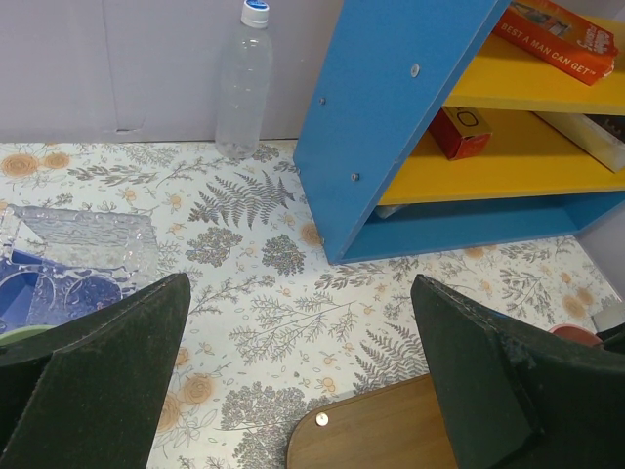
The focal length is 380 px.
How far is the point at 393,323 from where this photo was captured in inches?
19.43

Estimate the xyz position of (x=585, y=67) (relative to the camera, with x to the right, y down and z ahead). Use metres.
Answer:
(0.285, -0.173, 0.384)

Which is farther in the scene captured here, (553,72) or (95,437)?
(553,72)

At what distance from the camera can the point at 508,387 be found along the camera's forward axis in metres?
0.081

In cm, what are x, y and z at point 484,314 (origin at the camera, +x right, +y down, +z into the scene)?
(4.8, 2.0, 10.1)

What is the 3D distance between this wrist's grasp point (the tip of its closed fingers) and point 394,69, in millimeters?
274

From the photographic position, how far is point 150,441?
0.374ft

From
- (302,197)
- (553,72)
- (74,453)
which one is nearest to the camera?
(74,453)

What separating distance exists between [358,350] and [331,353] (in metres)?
0.035

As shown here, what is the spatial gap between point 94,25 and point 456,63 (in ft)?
1.295

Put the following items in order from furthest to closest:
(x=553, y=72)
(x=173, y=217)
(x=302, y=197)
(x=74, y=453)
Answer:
(x=302, y=197) > (x=173, y=217) > (x=553, y=72) > (x=74, y=453)

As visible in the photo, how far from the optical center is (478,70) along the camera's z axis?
1.127 ft

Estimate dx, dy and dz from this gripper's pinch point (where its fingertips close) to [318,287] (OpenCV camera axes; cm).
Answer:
(1.9, 4.6, 34.6)

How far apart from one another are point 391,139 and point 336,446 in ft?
0.982

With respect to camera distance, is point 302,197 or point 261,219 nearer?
point 261,219

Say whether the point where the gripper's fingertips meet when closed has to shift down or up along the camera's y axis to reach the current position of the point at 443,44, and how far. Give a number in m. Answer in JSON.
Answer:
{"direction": "up", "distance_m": 0.164}

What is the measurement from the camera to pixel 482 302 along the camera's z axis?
1.815 ft

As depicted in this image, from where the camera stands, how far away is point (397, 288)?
52.7 cm

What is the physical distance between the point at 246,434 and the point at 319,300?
0.575 ft

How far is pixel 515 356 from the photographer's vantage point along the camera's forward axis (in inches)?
3.12

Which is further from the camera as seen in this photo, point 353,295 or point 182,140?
point 182,140

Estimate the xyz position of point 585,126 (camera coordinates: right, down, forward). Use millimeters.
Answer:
(423, -168, 571)

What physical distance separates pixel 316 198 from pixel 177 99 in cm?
23.9

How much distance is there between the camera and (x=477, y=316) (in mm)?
101

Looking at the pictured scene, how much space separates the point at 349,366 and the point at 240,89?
1.231ft

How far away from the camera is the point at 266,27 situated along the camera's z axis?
18.20 inches

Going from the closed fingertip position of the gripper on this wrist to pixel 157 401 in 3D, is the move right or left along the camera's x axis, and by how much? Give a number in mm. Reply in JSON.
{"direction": "left", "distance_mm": 44}
